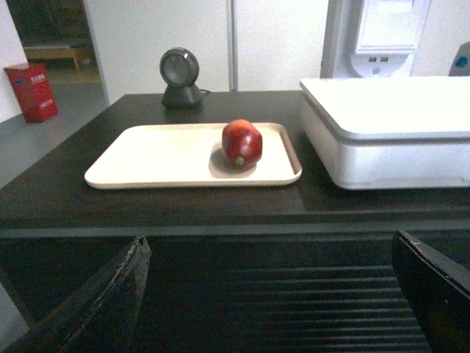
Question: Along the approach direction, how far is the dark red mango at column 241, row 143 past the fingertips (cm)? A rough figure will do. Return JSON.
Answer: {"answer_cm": 30}

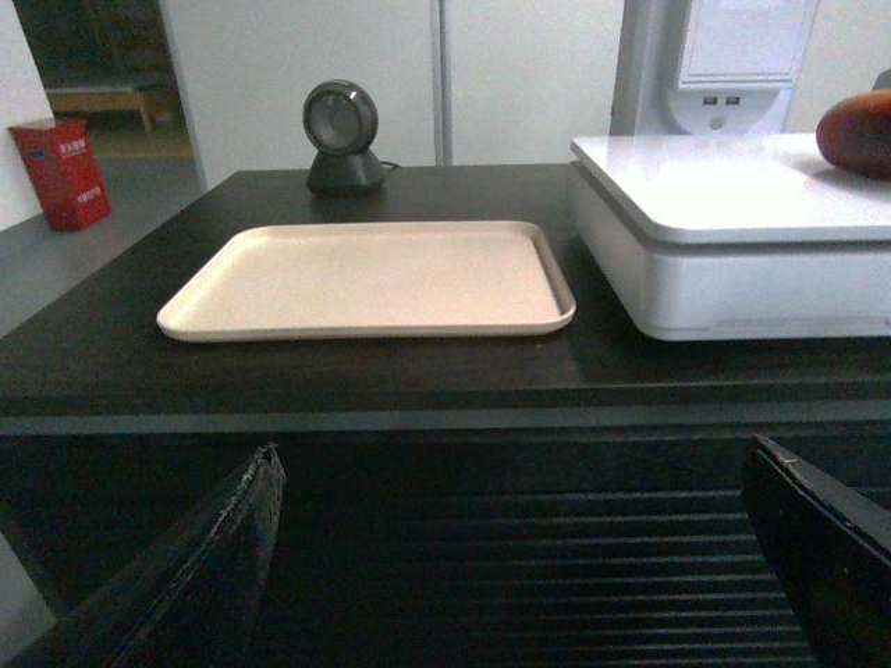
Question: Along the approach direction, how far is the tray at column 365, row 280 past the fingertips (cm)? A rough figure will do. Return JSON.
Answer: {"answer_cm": 37}

